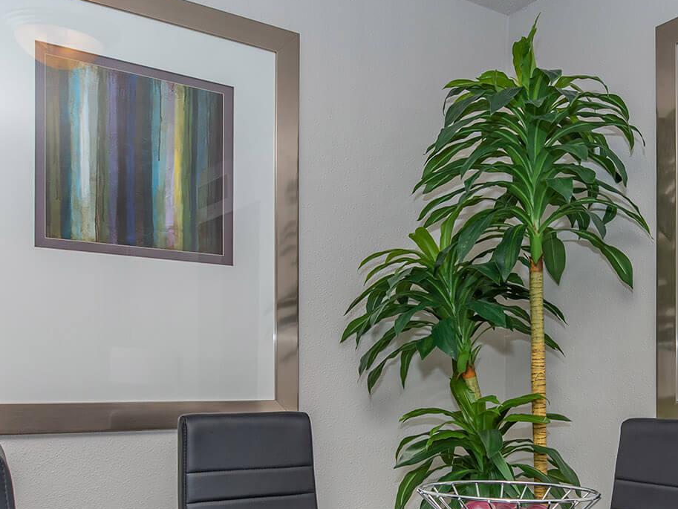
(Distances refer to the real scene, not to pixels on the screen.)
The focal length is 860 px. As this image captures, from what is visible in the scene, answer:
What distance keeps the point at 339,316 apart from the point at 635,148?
115 cm

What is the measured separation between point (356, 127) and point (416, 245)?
0.46 meters

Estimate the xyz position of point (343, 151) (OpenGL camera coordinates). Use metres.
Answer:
(0.03, 0.34, -3.10)

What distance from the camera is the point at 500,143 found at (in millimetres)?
2650

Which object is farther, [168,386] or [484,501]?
[168,386]

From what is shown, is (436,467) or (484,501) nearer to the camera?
(484,501)

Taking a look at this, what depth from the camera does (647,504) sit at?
1971mm

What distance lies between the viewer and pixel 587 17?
3160mm

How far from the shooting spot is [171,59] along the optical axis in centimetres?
282

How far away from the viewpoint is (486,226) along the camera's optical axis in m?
2.63

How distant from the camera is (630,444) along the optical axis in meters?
2.08

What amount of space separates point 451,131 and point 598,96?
475mm

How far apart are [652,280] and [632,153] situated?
445mm

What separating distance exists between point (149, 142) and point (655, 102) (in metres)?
1.59

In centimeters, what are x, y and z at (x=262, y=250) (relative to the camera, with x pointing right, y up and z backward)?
(-23, 0, -287)

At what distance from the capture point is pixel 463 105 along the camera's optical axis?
2.73 meters

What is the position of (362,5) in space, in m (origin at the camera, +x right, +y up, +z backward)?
(0.10, 0.85, -3.21)

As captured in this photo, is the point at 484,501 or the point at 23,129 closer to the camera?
the point at 484,501

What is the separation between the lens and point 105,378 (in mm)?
2587

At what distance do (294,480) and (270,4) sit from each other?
157 centimetres

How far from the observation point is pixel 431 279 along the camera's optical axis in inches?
108
